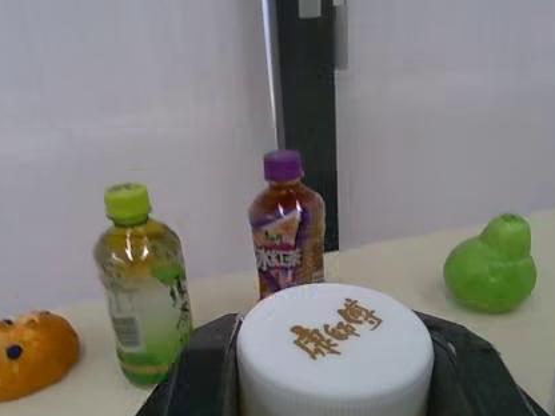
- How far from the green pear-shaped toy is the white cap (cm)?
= 40.1
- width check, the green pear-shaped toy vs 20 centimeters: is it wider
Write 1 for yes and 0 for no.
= 0
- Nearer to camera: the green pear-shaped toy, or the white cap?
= white cap
